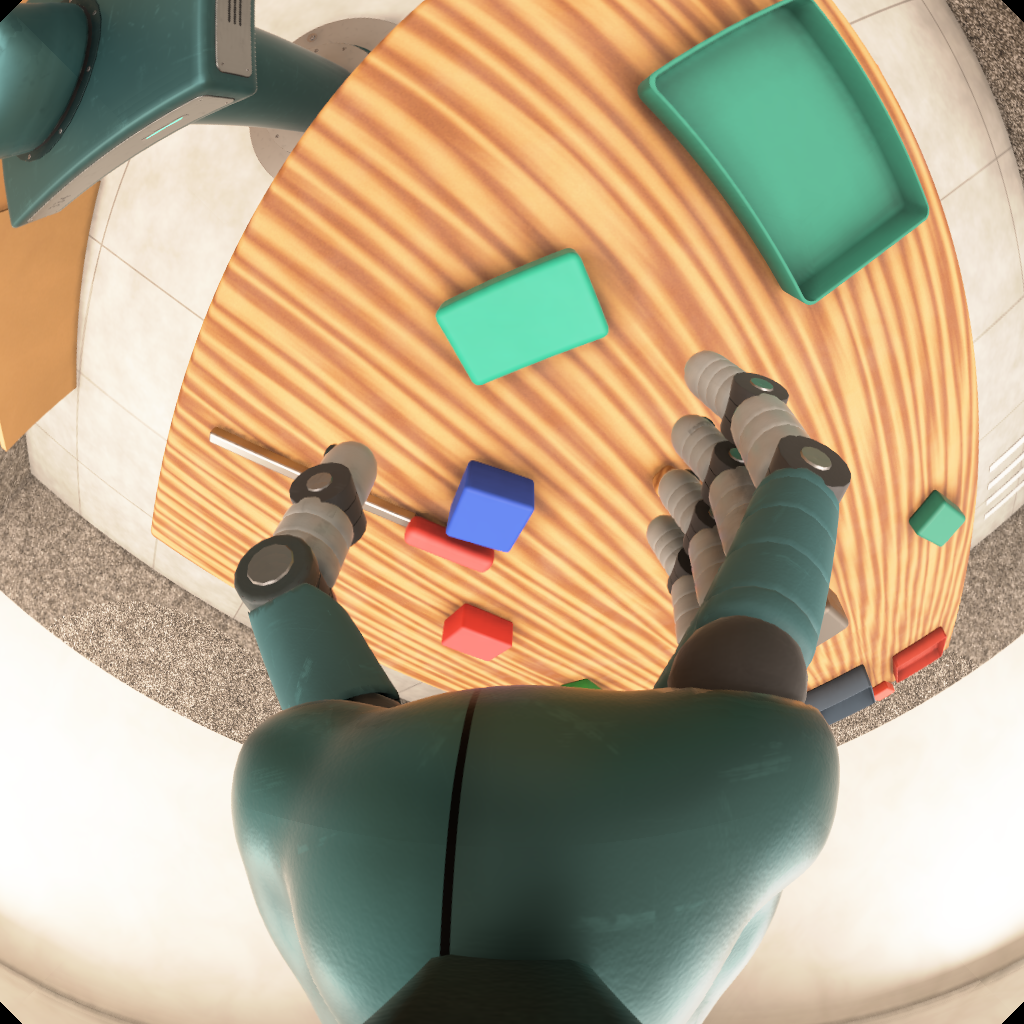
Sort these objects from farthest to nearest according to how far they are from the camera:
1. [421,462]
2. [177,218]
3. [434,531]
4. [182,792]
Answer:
[182,792] > [177,218] > [434,531] > [421,462]

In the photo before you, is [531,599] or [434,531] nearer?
[434,531]

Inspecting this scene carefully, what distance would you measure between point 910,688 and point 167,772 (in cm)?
415.8

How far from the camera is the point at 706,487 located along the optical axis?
11.8cm

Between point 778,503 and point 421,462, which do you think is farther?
point 421,462

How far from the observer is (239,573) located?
92 millimetres

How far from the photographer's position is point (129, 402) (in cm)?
115.2

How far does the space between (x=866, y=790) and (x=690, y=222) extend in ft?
9.635

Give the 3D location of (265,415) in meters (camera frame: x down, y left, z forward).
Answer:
(-0.085, 0.217, 0.327)

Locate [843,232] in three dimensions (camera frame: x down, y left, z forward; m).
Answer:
(-0.203, -0.241, 0.196)

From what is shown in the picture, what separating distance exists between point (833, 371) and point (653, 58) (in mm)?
278

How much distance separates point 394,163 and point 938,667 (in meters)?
3.139

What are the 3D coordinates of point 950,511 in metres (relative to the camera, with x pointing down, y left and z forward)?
(-0.001, -0.554, 0.335)

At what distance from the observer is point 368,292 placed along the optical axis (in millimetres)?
259

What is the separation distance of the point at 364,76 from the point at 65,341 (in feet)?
5.810

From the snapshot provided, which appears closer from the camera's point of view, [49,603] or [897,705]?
[49,603]

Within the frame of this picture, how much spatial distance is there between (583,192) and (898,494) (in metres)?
0.476

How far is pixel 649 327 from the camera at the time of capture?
0.273m

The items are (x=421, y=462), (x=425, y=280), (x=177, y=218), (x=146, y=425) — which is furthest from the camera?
(x=146, y=425)

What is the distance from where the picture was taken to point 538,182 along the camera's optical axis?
0.208m

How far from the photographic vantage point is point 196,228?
78.0cm

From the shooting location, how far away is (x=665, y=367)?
293 millimetres

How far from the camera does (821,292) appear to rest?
20.9 centimetres
